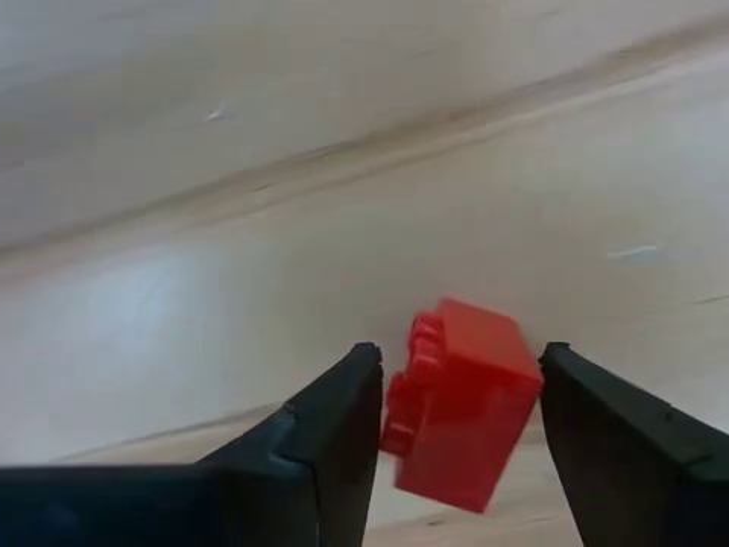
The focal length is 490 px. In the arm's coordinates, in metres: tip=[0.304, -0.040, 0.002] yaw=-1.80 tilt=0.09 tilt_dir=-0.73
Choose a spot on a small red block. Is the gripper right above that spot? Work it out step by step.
Small red block: at (459, 401)
Going straight down, the gripper lands at: (462, 363)
Error right in the image: about -0.003 m
Error up in the image: about 0.001 m
Image right, in the arm's axes = (cos(yaw), sin(yaw)) = (cos(-1.80), sin(-1.80)) = (-0.227, -0.974)
Image up, in the arm's axes = (-sin(yaw), cos(yaw)) = (0.974, -0.227)
Move = error right * image right + error up * image up = -0.003 * (-0.227, -0.974) + 0.001 * (0.974, -0.227) = (0.002, 0.003) m
Target = tip + move = (0.304, -0.040) + (0.002, 0.003) = (0.306, -0.037) m
Distance to move = sqrt(0.002^2 + 0.003^2) = 0.004 m
Lined up (within 0.02 m)? 0.004 < 0.02, so yes
